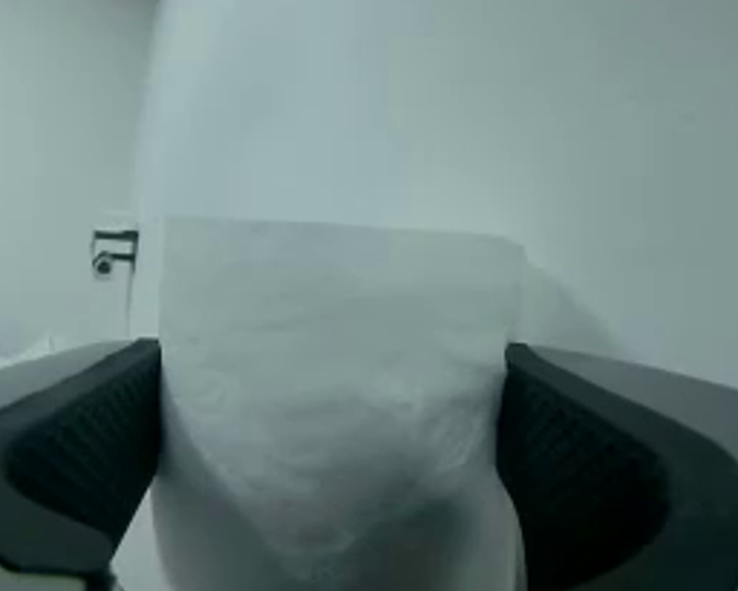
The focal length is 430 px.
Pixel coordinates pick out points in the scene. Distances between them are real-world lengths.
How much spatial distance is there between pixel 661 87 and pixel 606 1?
1.12 inches

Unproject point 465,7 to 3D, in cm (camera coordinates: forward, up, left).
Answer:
(12.5, 9.6, -3.6)

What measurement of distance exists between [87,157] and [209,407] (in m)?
2.17

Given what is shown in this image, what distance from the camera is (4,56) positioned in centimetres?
139.2

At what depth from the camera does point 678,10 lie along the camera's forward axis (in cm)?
7.3

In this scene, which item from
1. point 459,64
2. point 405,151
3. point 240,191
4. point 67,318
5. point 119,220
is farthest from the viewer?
point 67,318

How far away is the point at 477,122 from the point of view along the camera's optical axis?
0.423 ft

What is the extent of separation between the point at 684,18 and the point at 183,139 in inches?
24.47

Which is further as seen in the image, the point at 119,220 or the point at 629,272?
the point at 119,220

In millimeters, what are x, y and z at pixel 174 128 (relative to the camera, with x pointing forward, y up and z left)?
(653, 264, 332)

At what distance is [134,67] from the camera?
1.72m

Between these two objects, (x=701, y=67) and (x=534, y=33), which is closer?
(x=701, y=67)

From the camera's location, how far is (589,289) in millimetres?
106

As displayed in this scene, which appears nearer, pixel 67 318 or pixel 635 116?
pixel 635 116

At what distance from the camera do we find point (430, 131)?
0.15 metres

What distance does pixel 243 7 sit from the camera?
0.35 meters

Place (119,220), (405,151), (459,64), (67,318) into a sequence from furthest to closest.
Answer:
(67,318)
(119,220)
(405,151)
(459,64)

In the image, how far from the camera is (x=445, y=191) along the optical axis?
0.14m

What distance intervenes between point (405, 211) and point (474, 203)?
0.04 m

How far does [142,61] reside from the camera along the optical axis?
5.677ft

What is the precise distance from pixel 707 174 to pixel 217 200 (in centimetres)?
37.4

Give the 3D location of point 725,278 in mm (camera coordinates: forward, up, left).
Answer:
(79, -2, -72)

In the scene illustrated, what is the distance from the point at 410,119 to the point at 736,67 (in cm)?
11.0
